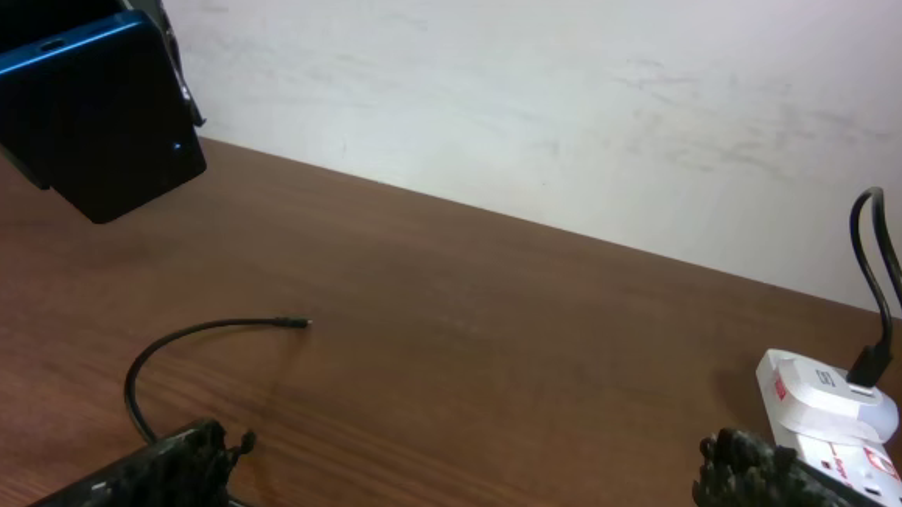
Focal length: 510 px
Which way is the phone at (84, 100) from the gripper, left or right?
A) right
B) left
B
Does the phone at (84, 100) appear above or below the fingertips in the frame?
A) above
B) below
A
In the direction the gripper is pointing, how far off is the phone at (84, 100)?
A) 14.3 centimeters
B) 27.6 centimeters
A
